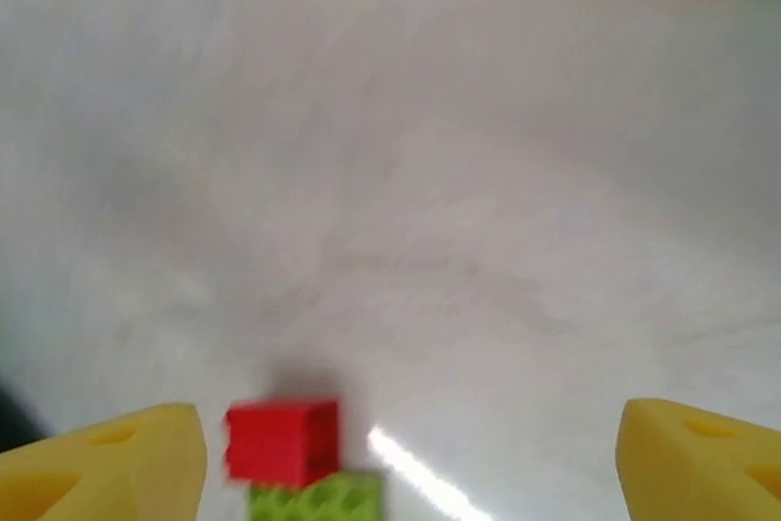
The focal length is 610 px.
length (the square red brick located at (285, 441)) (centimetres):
4.7
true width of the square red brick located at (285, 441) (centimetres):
3.3
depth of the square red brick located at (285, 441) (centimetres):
24.6
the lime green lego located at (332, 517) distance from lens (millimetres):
255
